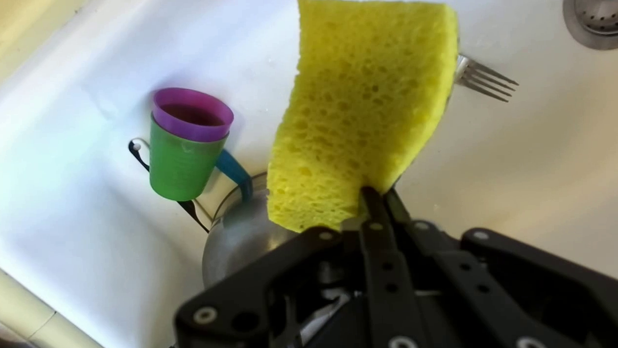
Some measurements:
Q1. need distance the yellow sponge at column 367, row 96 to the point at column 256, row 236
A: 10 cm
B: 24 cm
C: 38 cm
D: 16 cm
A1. B

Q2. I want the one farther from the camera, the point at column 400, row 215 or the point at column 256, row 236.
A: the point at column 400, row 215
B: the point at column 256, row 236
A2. B

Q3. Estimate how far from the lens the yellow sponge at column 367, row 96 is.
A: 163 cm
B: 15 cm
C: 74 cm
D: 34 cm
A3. B

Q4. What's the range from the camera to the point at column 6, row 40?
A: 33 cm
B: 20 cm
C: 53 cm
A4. B

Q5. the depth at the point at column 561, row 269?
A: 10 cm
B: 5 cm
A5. A

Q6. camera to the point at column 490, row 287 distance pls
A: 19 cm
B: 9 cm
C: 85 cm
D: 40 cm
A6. B

